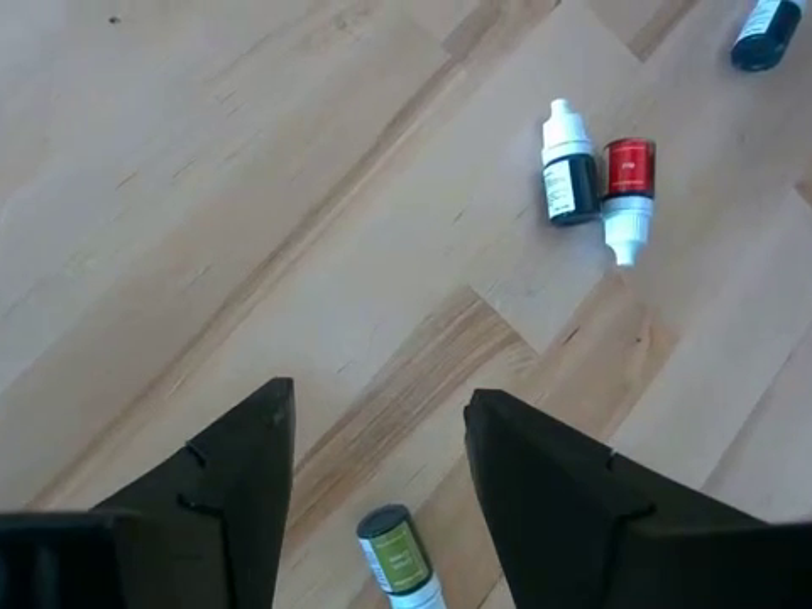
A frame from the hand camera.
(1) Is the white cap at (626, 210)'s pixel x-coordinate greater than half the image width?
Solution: yes
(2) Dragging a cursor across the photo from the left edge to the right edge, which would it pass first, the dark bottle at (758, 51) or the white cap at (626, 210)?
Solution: the white cap
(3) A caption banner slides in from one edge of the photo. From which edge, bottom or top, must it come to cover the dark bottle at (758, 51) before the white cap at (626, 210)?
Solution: top
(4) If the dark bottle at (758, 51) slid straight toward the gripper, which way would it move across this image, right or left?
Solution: left
